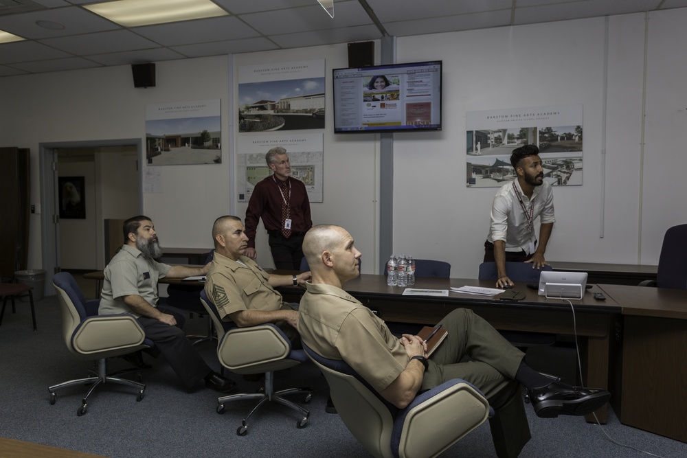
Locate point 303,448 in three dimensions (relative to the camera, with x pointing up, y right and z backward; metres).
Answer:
(-1.17, -0.21, -2.62)

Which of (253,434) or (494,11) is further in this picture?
(494,11)

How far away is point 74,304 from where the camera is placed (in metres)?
3.10

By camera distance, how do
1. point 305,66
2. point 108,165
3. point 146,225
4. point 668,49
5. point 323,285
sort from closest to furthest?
point 323,285 → point 146,225 → point 668,49 → point 305,66 → point 108,165

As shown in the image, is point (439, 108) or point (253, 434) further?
point (439, 108)

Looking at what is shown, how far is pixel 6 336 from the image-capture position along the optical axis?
481 cm

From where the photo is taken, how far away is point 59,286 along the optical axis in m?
3.08

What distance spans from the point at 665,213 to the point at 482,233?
1.66 metres

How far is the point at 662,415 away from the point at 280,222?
3.41 meters

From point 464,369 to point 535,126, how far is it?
11.5ft

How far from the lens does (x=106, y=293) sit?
11.0ft

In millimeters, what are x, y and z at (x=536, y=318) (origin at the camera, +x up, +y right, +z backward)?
(-544, 1164, -2967)

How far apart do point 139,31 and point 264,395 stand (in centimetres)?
405

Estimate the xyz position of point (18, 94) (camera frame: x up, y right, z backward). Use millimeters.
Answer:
(1861, -4496, -6789)

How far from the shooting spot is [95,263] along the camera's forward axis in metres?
8.84

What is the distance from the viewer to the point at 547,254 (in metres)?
4.94

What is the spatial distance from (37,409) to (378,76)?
4.17 meters

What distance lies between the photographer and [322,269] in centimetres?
207

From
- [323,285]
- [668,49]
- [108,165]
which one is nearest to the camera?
[323,285]

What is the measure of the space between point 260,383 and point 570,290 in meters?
2.20

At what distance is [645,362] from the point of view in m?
2.74

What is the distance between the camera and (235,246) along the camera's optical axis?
124 inches

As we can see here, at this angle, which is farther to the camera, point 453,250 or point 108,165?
point 108,165
